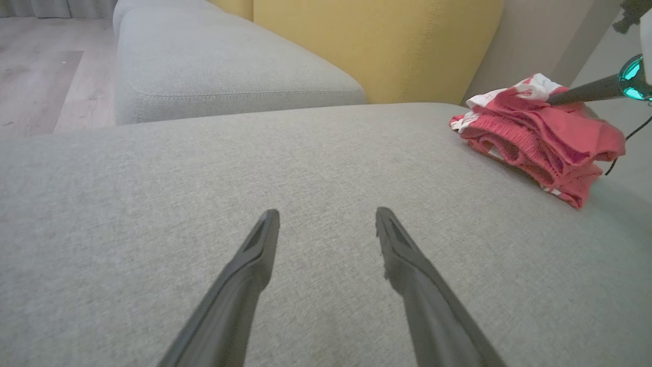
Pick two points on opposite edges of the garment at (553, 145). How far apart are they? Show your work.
True span ≈ 16.3 cm
Edge pixels: (487, 93), (595, 178)
Span in pixels = √((595 - 487)² + (178 - 93)²) = 137 px
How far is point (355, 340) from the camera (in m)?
0.121
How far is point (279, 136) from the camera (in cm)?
26.8
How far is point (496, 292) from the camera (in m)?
0.159
